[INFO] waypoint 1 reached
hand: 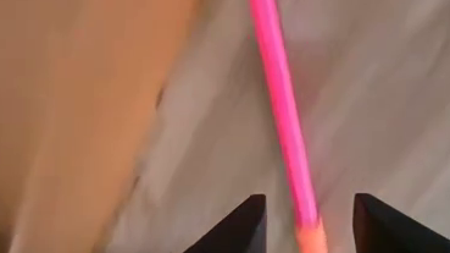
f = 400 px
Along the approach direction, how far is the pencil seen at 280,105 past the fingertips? 1.4in.
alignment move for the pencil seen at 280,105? It needs 0.4in left and 0.8in up.
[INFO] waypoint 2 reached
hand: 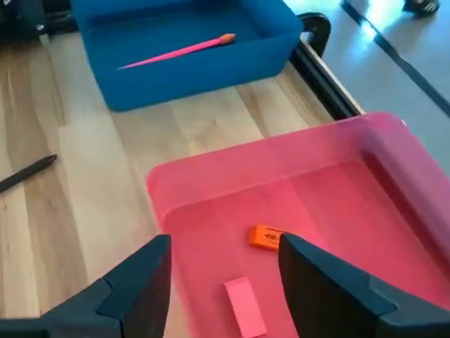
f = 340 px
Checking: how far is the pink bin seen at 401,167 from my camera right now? Around 14.1in.
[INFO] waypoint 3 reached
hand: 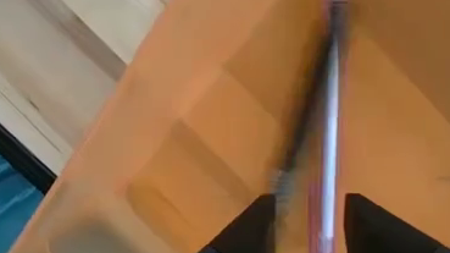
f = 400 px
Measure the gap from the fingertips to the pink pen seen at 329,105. approx 2.4in
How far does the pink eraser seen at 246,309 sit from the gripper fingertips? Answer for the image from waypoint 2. About 7.9in from the pink eraser seen at 246,309.
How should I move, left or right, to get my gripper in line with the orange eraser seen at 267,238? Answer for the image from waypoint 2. Should be right.
